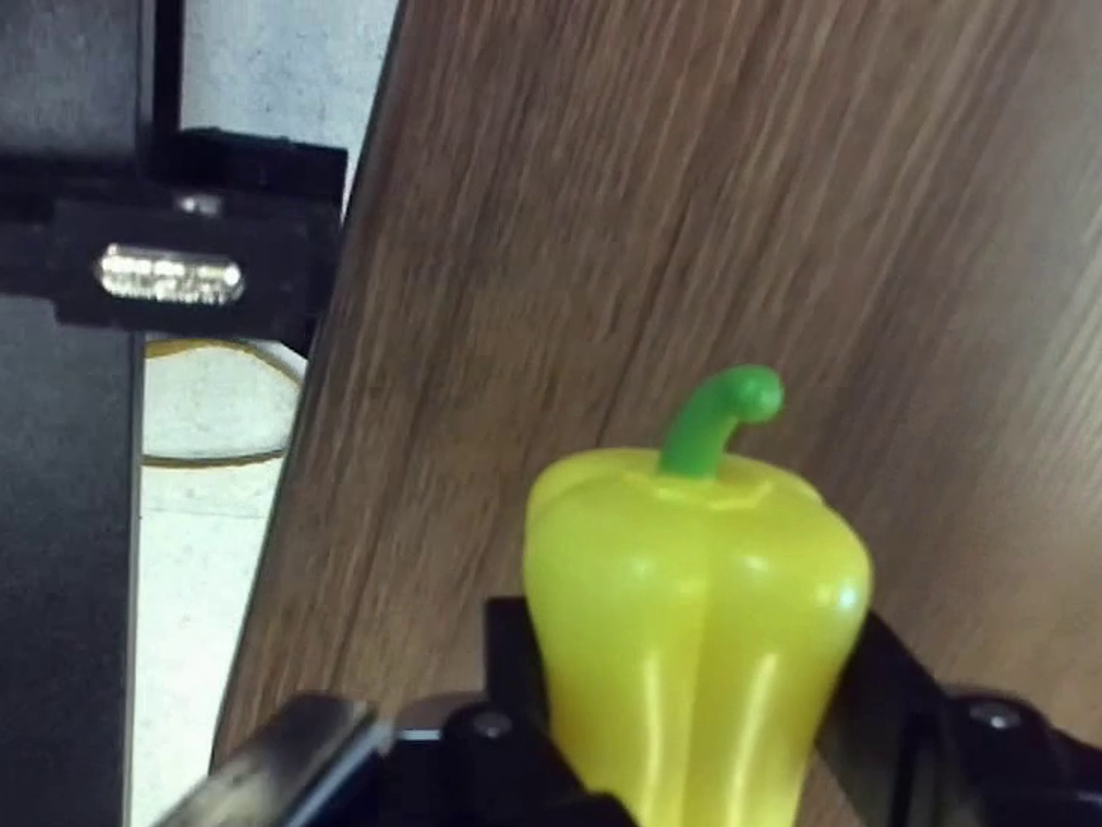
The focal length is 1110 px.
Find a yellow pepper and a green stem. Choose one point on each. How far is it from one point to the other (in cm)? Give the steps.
Yellow pepper: pixel (697, 564), depth ≈ 14.0 cm
Green stem: pixel (736, 398), depth ≈ 14.6 cm
Gap in the image plane ≈ 2.3 cm
Depth gap = 14.6 − 14.0 = 0.6 cm
Distance = √(gap in the image plane² + depth gap²) = √(2.3² + 0.6²) = 2.4 cm
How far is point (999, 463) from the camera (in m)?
0.24
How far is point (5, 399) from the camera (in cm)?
19.8
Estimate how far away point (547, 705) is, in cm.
14.7
